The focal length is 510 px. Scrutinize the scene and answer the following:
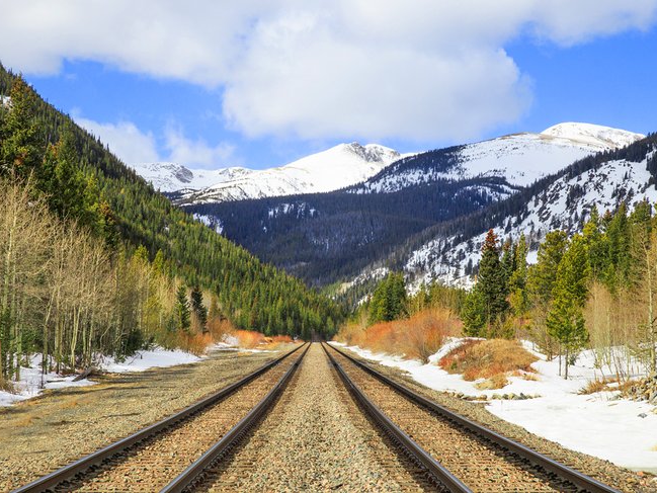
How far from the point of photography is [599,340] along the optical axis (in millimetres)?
35678

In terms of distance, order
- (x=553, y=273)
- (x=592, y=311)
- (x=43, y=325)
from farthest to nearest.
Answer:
(x=553, y=273), (x=592, y=311), (x=43, y=325)

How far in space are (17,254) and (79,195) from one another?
61.5 ft

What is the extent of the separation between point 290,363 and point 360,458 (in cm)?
2601

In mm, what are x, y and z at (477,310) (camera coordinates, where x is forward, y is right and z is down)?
(56166, 16391, 7031)

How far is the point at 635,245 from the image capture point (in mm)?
35008

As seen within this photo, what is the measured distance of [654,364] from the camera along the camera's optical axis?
27.6m

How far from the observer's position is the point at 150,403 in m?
16.2

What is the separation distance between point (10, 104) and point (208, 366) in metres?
23.7

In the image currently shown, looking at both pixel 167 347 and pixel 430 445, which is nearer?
pixel 430 445

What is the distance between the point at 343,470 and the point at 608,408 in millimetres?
11234

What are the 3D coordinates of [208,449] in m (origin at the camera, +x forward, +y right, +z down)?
(8.89, -2.09, 3.53)

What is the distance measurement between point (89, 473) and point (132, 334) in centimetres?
3448

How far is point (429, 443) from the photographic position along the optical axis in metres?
9.88

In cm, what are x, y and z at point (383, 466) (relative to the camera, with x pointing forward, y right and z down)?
(830, 89, 357)

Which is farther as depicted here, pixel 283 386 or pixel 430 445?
pixel 283 386

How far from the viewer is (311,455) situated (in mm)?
9252

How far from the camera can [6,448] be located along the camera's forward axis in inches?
395

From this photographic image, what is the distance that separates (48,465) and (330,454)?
467 centimetres

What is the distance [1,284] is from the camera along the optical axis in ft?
72.0

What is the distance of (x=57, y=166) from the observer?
3720cm

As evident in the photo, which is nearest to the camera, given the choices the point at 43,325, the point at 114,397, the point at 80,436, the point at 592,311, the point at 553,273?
the point at 80,436

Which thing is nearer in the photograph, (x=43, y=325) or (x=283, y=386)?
(x=283, y=386)
